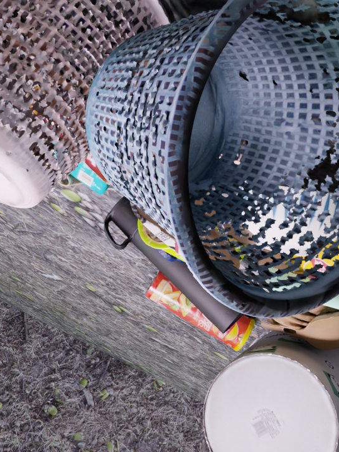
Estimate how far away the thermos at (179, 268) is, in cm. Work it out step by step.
Edge pixels: (109, 211), (227, 330)
Physical span parallel to the image plane ~ 24.4 cm
Apparent span = sqrt((227 - 109)**2 + (330 - 211)**2) = 168 px
Focal length ~ 580 px
Depth = focal length * physical span / apparent span = 580 * 24.4 / 168 = 84.2 cm
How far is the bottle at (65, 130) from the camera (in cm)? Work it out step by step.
Edge pixels: (63, 67), (58, 180)
Physical span parallel to the image plane ~ 13.4 cm
Apparent span = sqrt((63 - 58)**2 + (180 - 67)**2) = 113 px
Depth = focal length * physical span / apparent span = 580 * 13.4 / 113 = 68.8 cm
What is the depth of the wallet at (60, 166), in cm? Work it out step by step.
Edge pixels: (29, 149), (83, 159)
Physical span parallel to the image plane ~ 8.0 cm
Apparent span = sqrt((83 - 29)**2 + (159 - 149)**2) = 55 px
Depth = focal length * physical span / apparent span = 580 * 8.0 / 55 = 84.4 cm
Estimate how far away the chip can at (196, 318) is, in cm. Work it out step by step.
Edge pixels: (153, 281), (249, 337)
Physical span parallel to the image plane ~ 21.8 cm
Apparent span = sqrt((249 - 153)**2 + (337 - 281)**2) = 111 px
Depth = focal length * physical span / apparent span = 580 * 21.8 / 111 = 113.9 cm
